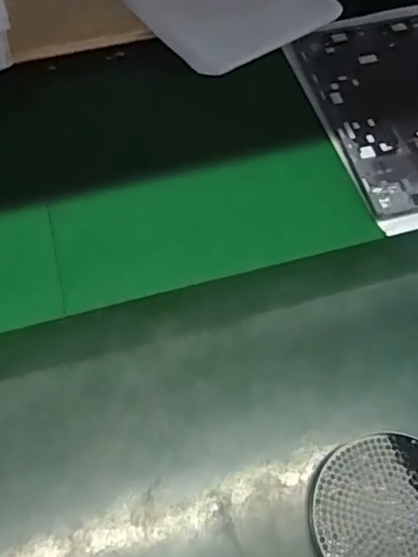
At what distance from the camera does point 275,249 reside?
540mm

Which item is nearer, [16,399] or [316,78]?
[16,399]

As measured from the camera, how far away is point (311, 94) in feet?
1.902

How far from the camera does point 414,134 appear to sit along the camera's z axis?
554 millimetres

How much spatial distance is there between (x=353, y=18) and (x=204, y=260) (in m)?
0.335

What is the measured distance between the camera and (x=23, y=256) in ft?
1.773

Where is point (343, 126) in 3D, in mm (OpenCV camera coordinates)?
(139, -156, 561)

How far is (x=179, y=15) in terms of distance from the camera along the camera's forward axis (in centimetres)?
63.1

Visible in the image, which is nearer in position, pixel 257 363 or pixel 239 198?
pixel 257 363

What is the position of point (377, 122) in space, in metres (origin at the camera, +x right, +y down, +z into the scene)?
(0.174, -0.161, 0.561)

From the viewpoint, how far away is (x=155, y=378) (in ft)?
1.459

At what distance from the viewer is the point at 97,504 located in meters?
0.402

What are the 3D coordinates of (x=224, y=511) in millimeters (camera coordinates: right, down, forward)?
(12, 169, 398)

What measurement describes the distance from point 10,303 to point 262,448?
288 mm

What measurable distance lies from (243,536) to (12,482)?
6.86 inches

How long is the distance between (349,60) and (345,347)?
33.6 centimetres

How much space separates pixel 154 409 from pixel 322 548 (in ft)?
0.516

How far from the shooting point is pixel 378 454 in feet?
1.333

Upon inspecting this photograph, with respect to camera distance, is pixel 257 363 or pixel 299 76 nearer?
pixel 257 363

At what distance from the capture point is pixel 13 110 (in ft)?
2.113

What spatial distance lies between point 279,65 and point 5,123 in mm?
327
